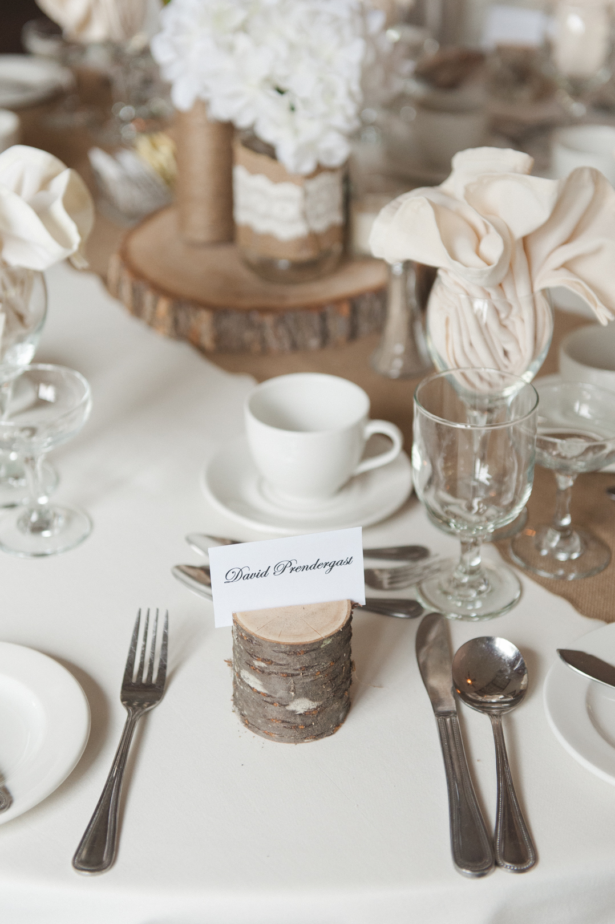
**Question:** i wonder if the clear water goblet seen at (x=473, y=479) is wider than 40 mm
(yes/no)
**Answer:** yes

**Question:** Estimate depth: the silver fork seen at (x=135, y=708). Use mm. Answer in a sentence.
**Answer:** From the lens, the silver fork seen at (x=135, y=708) is about 824 mm away.

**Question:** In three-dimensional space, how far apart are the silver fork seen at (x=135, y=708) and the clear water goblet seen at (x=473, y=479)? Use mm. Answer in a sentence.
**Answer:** Between the silver fork seen at (x=135, y=708) and the clear water goblet seen at (x=473, y=479), the distance is 261 mm.

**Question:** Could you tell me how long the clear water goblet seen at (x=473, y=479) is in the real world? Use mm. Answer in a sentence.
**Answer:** The estimate for the length of the clear water goblet seen at (x=473, y=479) is 161 mm.

